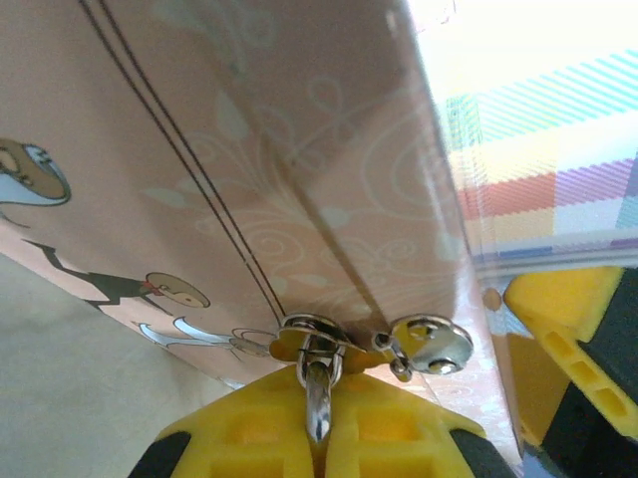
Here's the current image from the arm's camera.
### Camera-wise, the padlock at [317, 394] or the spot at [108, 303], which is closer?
padlock at [317, 394]

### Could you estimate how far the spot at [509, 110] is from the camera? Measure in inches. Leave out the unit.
17.9

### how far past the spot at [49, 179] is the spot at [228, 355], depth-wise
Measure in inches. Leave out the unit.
1.9

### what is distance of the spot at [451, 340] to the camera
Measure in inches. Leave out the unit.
2.8

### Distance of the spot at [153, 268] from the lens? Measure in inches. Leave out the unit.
2.9

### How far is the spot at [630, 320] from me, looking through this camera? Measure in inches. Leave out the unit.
5.3

